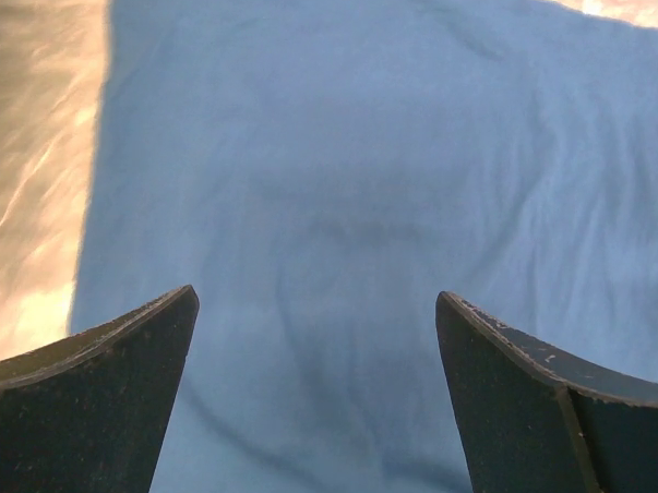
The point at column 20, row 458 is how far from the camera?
6.8 centimetres.
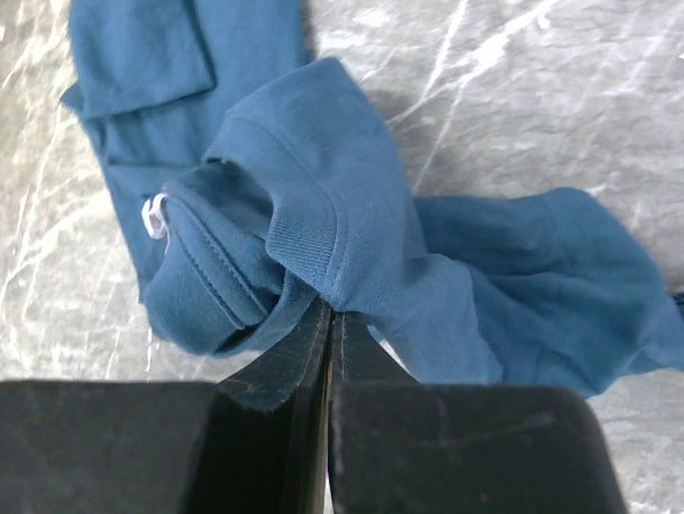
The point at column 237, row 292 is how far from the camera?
14.5 centimetres.
